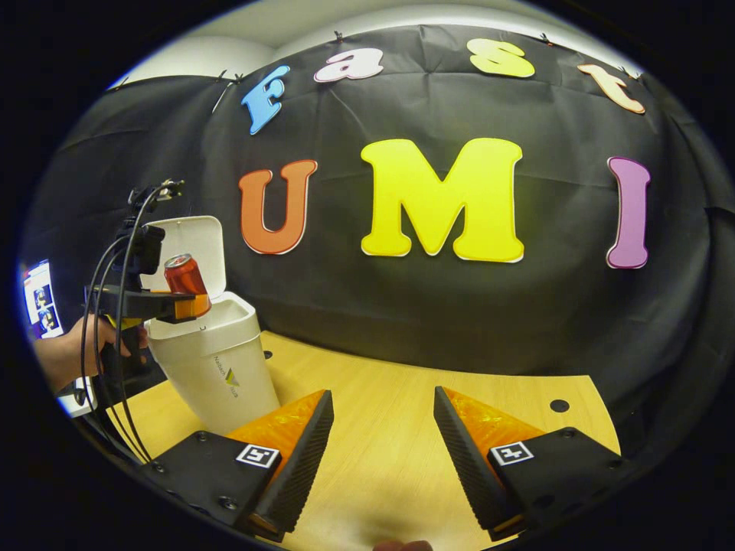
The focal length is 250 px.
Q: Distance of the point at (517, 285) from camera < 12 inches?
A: no
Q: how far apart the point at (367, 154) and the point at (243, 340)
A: about 19.8 inches
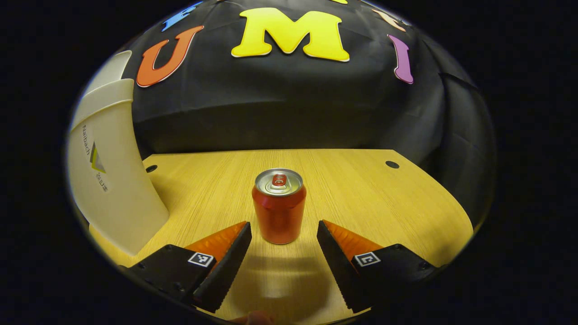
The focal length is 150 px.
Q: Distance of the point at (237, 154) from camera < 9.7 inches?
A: no
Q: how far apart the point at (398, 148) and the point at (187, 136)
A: about 32.8 inches
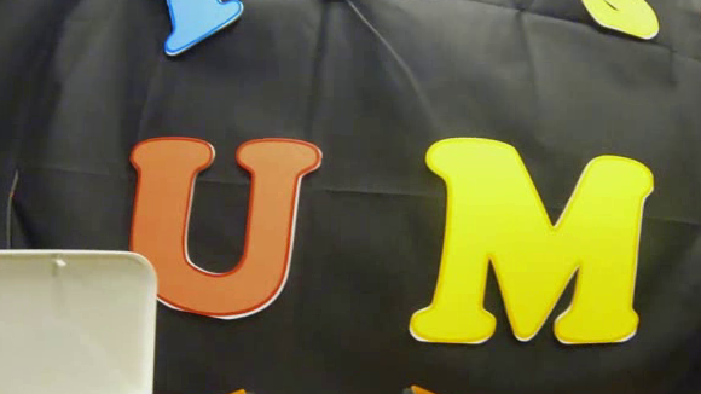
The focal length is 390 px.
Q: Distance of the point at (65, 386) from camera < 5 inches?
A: no
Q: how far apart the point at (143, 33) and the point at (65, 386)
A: about 27.3 inches
